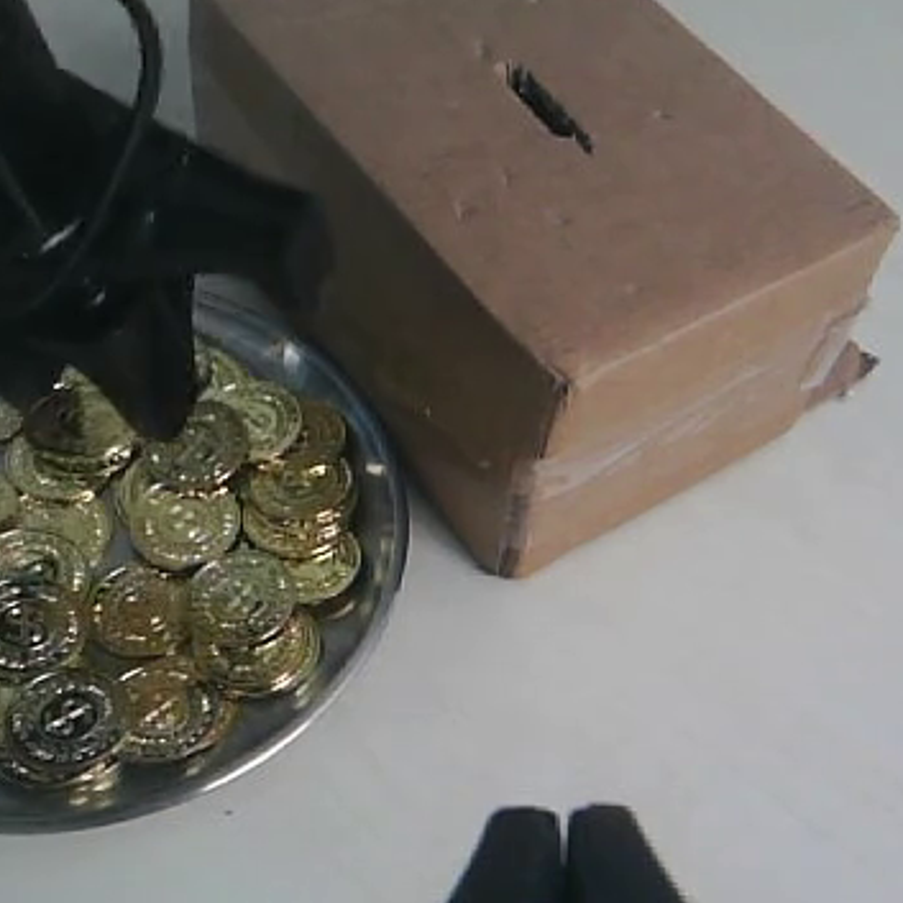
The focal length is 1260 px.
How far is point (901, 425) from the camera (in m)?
0.479
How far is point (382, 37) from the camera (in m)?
0.393
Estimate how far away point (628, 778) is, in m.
0.383
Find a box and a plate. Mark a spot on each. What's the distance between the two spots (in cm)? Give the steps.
Box: at (581, 272), depth: about 34.9 cm
Plate: at (346, 615), depth: about 38.7 cm
Gap across the image: about 12.0 cm
Depth gap = 38.7 - 34.9 = 3.8 cm
Total distance = sqrt(gap across the image^2 + depth gap^2) = sqrt(12.0^2 + 3.8^2) = 12.6 cm
